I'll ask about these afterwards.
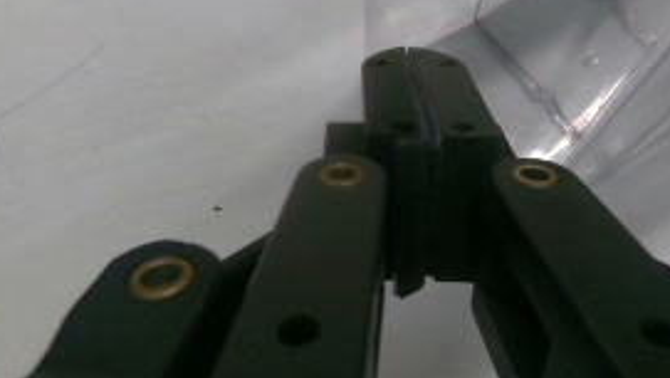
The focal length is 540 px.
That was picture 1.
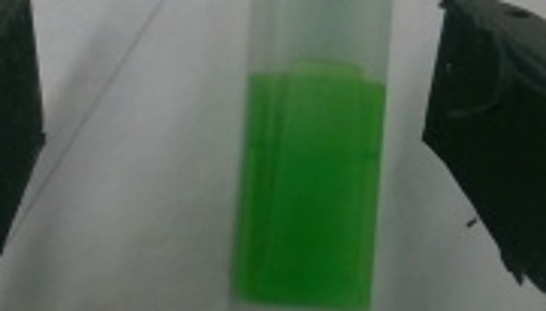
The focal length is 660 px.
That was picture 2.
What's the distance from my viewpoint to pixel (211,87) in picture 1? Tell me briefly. Roughly 152 mm from the viewpoint.
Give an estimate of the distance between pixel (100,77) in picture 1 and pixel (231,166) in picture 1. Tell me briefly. approx 49 mm
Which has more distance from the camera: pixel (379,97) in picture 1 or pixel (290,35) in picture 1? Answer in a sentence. Pixel (290,35) in picture 1 lies farther out.
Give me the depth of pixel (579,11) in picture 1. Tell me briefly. Maybe 160 mm.
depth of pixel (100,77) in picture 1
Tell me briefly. Maybe 155 mm.
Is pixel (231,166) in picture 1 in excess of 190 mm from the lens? No
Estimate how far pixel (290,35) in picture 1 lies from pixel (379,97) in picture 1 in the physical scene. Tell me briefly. Somewhere around 69 mm.
